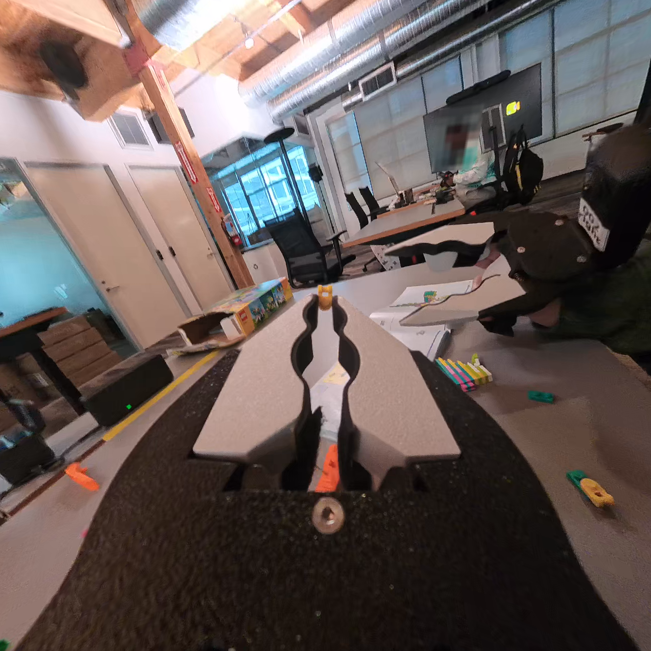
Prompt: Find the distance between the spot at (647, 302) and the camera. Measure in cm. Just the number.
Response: 23

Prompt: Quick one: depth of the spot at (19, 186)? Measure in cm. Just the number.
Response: 295

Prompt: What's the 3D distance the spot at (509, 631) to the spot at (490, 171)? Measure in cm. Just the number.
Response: 353

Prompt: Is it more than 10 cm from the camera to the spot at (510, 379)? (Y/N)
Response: Y.

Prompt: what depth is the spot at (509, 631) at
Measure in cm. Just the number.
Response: 4

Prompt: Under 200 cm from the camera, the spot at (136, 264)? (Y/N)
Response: N.

